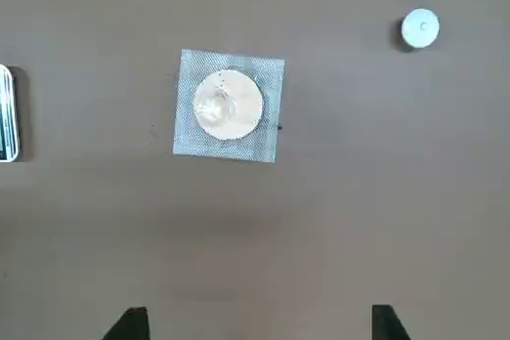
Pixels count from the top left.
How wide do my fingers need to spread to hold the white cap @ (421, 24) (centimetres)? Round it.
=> I'd say 5 cm.
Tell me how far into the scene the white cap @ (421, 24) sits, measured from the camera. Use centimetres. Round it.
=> Roughly 52 cm.
